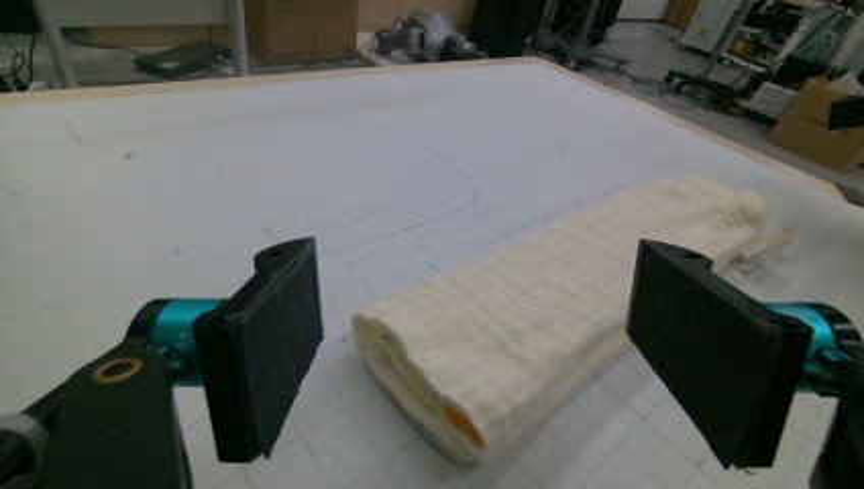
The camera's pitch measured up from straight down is 53°.
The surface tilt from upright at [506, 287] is 82°.
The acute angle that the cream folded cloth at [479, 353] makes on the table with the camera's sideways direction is 39°.
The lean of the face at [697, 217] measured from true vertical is 70°.
